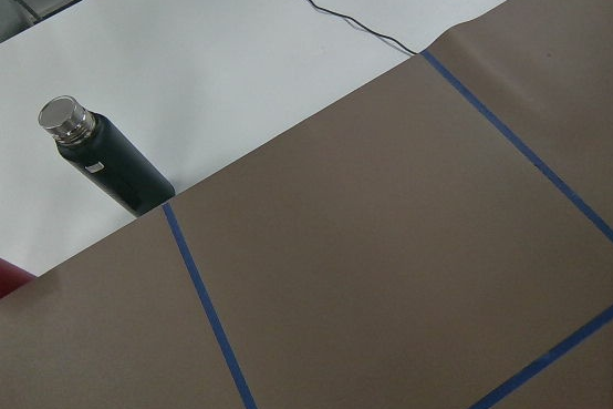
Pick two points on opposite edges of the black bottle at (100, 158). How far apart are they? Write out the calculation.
True size ≈ 6.5 cm
Opposite edges: (85, 174), (123, 136)
Apparent size = sqrt((123 - 85)^2 + (174 - 136)^2) = 54 px
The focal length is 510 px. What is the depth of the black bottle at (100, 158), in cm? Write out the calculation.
Depth = focal length * true size / apparent size = 510 * 6.5 / 54 = 61.4 cm
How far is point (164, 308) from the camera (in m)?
0.581
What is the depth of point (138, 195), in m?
0.704
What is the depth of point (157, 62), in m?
0.959
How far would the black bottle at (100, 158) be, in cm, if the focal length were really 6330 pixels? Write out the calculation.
Depth = focal length * true size / apparent size = 6330 * 6.5 / 54 = 761.9 cm
